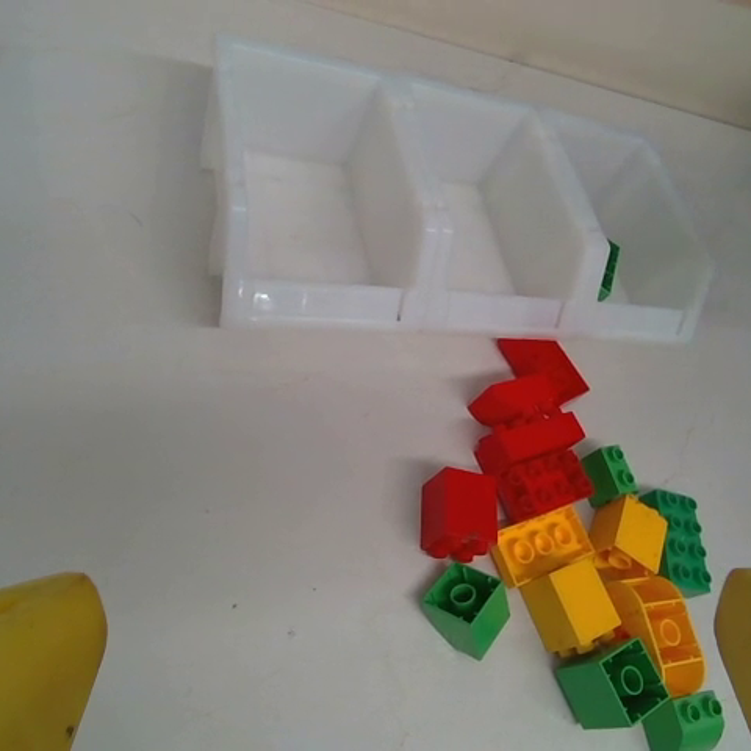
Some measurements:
1. If the green brick located at (604, 465) slid a bit leftward in the camera's view, would the room between it and the gripper become smaller or larger?
A: larger B: smaller
B: smaller
2. In normalised coordinates running from -1 at the left edge to +1 at the right edge, is the green brick located at (604, 465)'s horizontal coordinate negative or positive?
A: negative B: positive
B: positive
